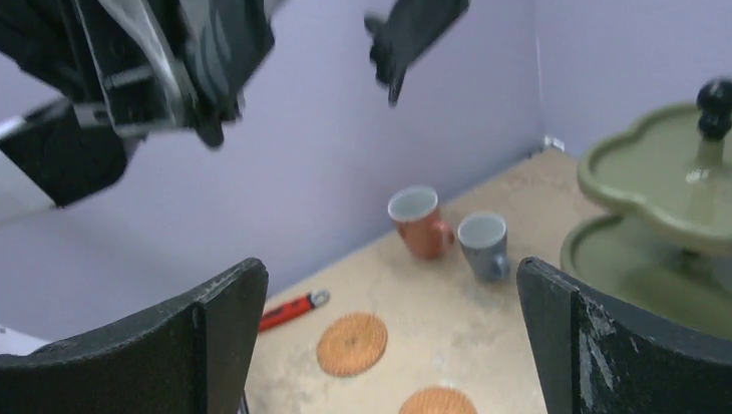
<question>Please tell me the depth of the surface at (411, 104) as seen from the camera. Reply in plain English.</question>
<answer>The surface at (411, 104) sits 30.4 in from the camera.</answer>
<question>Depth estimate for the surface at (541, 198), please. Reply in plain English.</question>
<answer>Along the camera's viewing axis, the surface at (541, 198) is 29.7 in out.</answer>
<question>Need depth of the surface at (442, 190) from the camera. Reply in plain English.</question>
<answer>The z-distance from the camera to the surface at (442, 190) is 34.8 in.</answer>
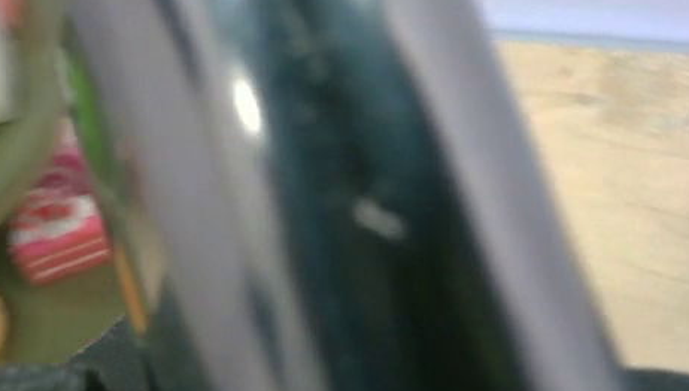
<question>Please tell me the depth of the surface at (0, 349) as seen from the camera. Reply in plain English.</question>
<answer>The surface at (0, 349) sits 12.5 in from the camera.</answer>
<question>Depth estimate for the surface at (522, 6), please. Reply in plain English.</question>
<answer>Along the camera's viewing axis, the surface at (522, 6) is 20.1 in out.</answer>
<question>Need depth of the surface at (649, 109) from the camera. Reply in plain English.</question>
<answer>The z-distance from the camera to the surface at (649, 109) is 17.7 in.</answer>
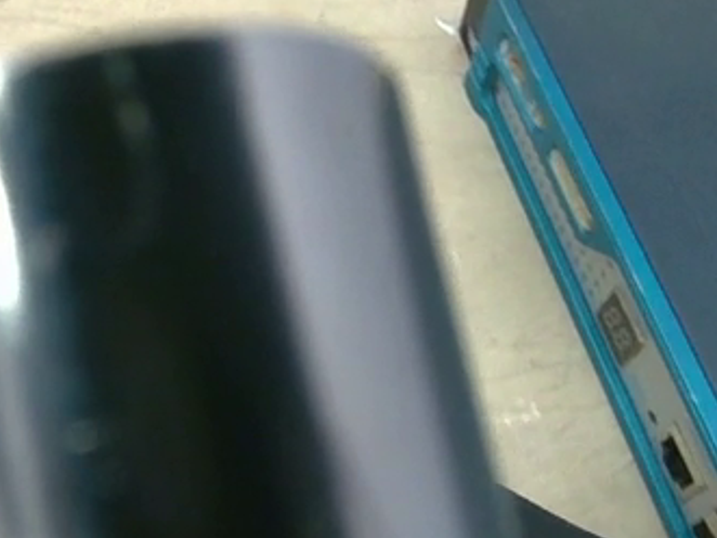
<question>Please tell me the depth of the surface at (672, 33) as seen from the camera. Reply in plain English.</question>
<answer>The surface at (672, 33) sits 10.8 in from the camera.</answer>
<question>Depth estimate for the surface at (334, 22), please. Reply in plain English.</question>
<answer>Along the camera's viewing axis, the surface at (334, 22) is 12.8 in out.</answer>
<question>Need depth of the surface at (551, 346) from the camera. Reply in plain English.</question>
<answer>The z-distance from the camera to the surface at (551, 346) is 10.7 in.</answer>
